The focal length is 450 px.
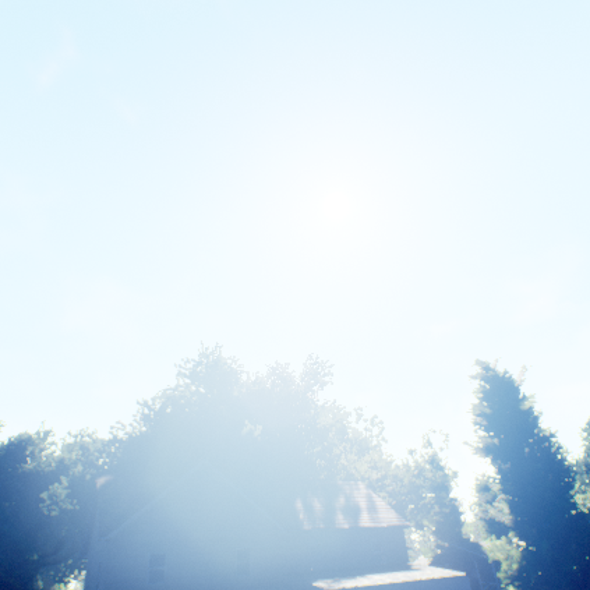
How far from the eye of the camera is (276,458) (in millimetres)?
39127

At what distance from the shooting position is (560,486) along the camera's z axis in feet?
80.4

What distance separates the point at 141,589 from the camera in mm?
21445

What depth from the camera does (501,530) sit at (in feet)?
220

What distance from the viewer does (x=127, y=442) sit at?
42.0 meters

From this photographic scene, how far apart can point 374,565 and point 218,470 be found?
12548 millimetres

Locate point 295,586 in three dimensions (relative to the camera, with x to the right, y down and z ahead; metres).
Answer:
(0.00, 16.86, 23.40)

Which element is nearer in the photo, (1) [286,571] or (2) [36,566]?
(1) [286,571]

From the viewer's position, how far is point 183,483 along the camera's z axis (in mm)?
25474

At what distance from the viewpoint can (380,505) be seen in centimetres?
3287

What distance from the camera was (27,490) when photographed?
5542 centimetres

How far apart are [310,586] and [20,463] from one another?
168 feet

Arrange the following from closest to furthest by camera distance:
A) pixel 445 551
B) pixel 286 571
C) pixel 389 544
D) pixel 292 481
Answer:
pixel 286 571, pixel 389 544, pixel 292 481, pixel 445 551

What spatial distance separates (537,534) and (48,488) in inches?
2085

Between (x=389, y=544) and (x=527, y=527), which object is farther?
(x=389, y=544)

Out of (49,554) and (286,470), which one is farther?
(49,554)

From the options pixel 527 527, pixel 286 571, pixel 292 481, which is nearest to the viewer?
pixel 527 527

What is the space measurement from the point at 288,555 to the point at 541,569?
14206 millimetres

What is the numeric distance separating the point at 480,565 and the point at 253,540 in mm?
46215

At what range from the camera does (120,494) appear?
1035 inches

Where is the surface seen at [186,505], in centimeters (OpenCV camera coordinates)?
(-641, 1270, 2482)

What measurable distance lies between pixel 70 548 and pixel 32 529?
286 inches

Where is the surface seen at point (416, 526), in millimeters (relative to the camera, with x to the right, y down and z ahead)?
(10764, 20949, 37135)
